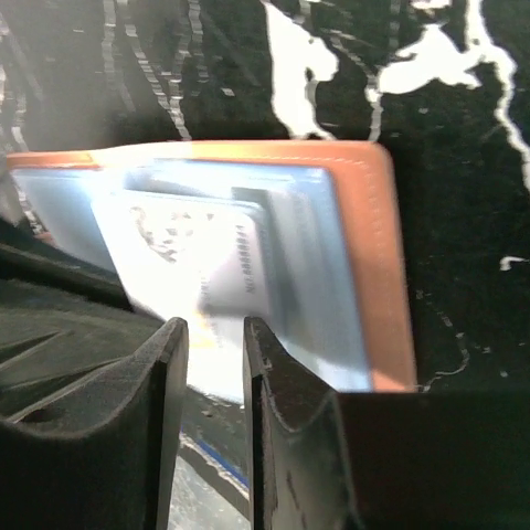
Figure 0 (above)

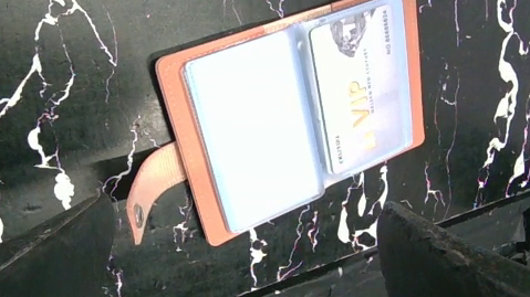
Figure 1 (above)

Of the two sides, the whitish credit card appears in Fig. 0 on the left.
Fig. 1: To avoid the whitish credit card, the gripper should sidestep left.
